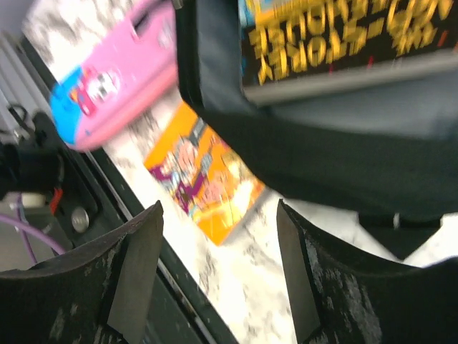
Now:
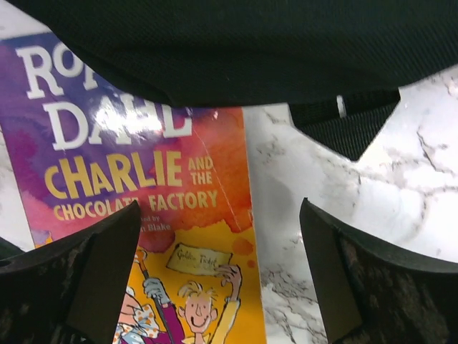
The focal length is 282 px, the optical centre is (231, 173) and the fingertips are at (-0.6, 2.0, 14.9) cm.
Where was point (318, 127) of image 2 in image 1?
[377, 230]
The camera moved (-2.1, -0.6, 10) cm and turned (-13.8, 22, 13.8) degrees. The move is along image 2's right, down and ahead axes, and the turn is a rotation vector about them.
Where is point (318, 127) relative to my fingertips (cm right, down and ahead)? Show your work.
Same point in image 1: (377, 230)
Lens distortion: small
Corrected for the turn = (377, 230) rotated by (13.8, -22, -13.8) degrees = (258, 139)
Shift in x = 258 - 318 = -60 px
Pixels from centre = 258 - 231 = 27 px
Depth = (focal length * move right - pixels from centre * move ahead) / shift = (282 * (-2.1) - 27 * 10) / (-60) = (-592.2 - 270) / (-60) = -862.2 / (-60) = 14.4 cm
Right of the camera = (x - centre x) * depth / focal length = (318 - 231) * 14.4 / 282 = 4.4 cm
Down from the camera = (y - centre y) * depth / focal length = (127 - 173) * 14.4 / 282 = -2.3 cm
Offset = (right, down, depth) - fingertips = (4.4, -2.3, 14.4) - (-0.6, 2.0, 14.9) = (5.0, -4.3, -0.5) cm
Would closing now pinch that exact spot? no
